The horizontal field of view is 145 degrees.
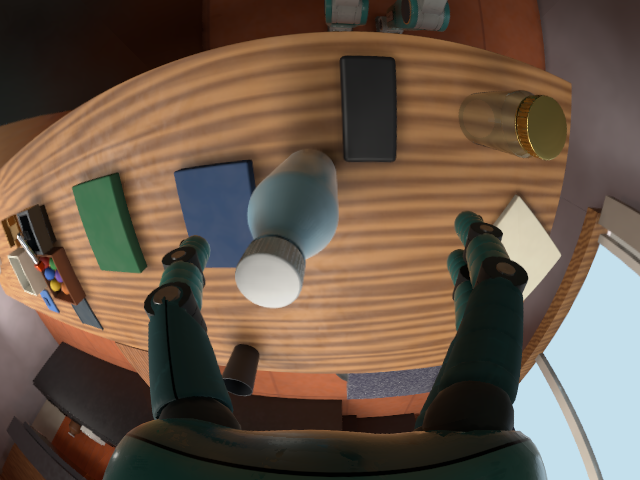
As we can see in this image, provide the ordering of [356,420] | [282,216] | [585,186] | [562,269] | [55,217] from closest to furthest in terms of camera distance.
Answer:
1. [282,216]
2. [55,217]
3. [585,186]
4. [562,269]
5. [356,420]

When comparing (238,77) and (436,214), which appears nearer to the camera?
(238,77)

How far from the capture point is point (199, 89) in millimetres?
258

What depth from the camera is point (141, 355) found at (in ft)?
3.416

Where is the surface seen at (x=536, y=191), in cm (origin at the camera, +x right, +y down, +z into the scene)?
(34.2, -7.7, 29.1)

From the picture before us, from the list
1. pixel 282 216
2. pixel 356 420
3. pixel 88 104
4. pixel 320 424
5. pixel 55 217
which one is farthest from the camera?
pixel 356 420

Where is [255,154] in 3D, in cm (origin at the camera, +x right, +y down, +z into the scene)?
(-8.1, -10.7, 29.8)

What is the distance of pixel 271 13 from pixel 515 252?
1.141 metres

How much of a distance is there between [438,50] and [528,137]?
0.540ft

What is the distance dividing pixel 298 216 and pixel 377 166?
0.192 m

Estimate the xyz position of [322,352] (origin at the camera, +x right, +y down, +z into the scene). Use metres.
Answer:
(0.005, 0.220, 0.461)

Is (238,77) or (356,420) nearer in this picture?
(238,77)

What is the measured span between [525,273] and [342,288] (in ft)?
1.085

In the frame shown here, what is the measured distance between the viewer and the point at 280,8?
27.92 inches

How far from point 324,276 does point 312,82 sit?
0.268 m

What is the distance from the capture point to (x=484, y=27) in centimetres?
66.0

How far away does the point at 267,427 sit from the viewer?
1638 millimetres

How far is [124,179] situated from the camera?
1.034 feet

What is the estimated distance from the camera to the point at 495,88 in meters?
0.234

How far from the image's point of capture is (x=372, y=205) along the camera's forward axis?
322mm

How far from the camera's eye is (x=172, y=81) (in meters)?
0.250

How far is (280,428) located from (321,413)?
0.366 metres

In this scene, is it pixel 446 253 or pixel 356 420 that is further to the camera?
pixel 356 420
